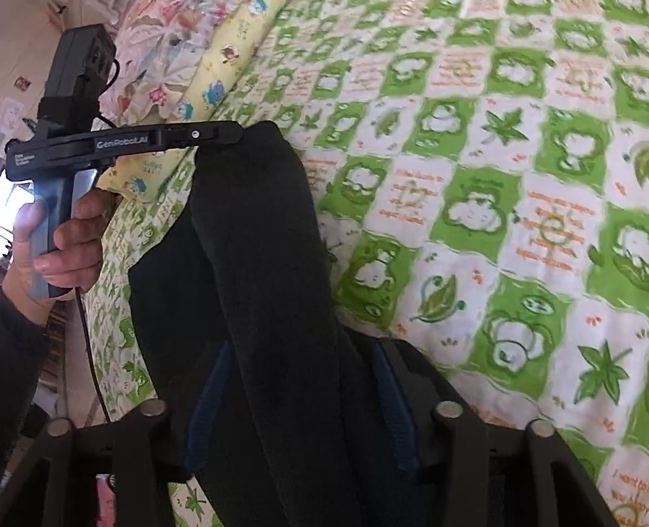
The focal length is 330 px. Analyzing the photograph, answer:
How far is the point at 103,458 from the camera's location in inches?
2.32

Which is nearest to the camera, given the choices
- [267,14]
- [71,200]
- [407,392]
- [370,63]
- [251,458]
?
[407,392]

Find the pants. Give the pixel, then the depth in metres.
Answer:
(281, 335), 0.157 metres

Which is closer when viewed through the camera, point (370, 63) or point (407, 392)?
point (407, 392)

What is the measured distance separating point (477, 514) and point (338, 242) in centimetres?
17.0

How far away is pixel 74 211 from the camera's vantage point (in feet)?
0.633

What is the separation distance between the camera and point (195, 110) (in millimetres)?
398

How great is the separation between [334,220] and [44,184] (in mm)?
209

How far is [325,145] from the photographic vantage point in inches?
9.59

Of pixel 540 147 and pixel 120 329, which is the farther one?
pixel 120 329

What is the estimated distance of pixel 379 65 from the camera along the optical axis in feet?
0.782

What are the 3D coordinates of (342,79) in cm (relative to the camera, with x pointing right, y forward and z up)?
(1.9, 26.1, 16.0)

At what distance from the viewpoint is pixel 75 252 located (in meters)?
0.198

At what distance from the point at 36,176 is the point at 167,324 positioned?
158mm

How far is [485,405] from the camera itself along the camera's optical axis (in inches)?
4.79

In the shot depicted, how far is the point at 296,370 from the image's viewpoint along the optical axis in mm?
148

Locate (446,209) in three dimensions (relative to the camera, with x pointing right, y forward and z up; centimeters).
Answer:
(6.4, 16.6, 2.8)

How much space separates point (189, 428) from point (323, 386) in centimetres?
8.0
